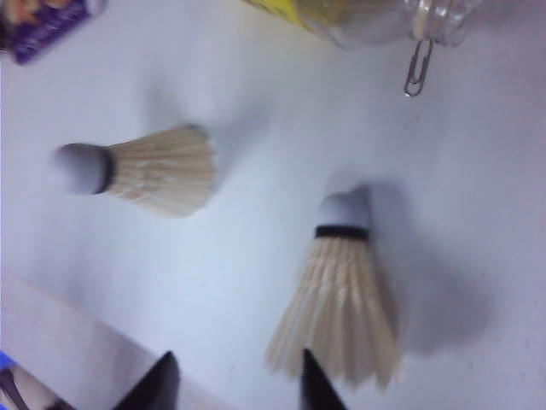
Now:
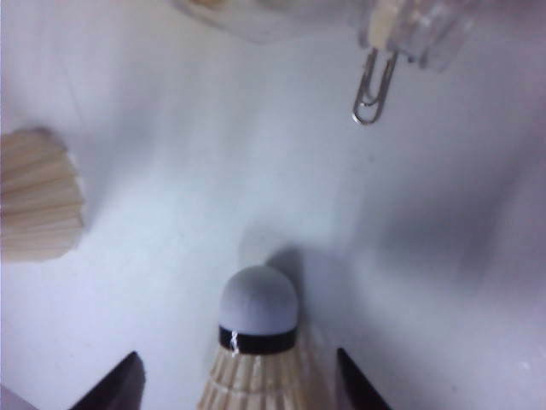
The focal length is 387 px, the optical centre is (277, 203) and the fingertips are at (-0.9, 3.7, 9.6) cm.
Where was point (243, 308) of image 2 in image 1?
[334, 210]
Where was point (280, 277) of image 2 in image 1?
[357, 197]
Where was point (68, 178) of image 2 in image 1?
[206, 154]
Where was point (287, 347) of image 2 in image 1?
[363, 237]
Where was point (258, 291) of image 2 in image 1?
[343, 201]
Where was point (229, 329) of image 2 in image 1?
[324, 224]
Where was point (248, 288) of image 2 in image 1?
[336, 199]
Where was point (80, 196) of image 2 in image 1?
[213, 167]
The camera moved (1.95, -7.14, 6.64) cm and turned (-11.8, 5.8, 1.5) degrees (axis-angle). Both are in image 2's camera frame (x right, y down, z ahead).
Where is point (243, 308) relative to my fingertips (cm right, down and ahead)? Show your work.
In image 1: (334, 210)
Lens distortion: small
Without the rotation = (334, 210) rotated by (11.8, -5.8, -1.5) degrees = (294, 129)
Disparity in y = 129 - 308 = -179 px
Pixels from centre = 129 - 203 = -74 px
Depth = (focal length * move down - pixels from centre * move ahead) / disparity = (387 * (-7.14) - (-74) * 6.64) / (-179) = (-2763.18 - (-491.36)) / (-179) = -2271.82 / (-179) = 12.7 cm
Right of the camera = (x - centre x) * depth / focal length = (243 - 277) * 12.7 / 387 = -1.1 cm
Down from the camera = (y - centre y) * depth / focal length = (308 - 203) * 12.7 / 387 = 3.4 cm
From the fingertips = (right, down, depth) - fingertips = (-1.1, 3.4, 12.7) - (-0.9, 3.7, 9.6) = (-0.2, -0.3, 3.1) cm
Between the fingers? no
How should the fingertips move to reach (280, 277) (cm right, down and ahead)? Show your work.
In image 1: (357, 197)
Lens distortion: small
Without the rotation = (357, 197) rotated by (11.8, -5.8, -1.5) degrees = (317, 115)
Disparity in y = 115 - 277 = -162 px
Pixels from centre = 115 - 203 = -88 px
Depth = (focal length * move down - pixels from centre * move ahead) / disparity = (387 * (-7.14) - (-88) * 6.64) / (-162) = (-2763.18 - (-584.32)) / (-162) = -2178.86 / (-162) = 13.4 cm
Right of the camera = (x - centre x) * depth / focal length = (280 - 277) * 13.4 / 387 = 0.1 cm
Down from the camera = (y - centre y) * depth / focal length = (277 - 203) * 13.4 / 387 = 2.6 cm
From the fingertips = (right, down, depth) - fingertips = (0.1, 2.6, 13.4) - (-0.9, 3.7, 9.6) = (1.0, -1.1, 3.8) cm
Between the fingers? no
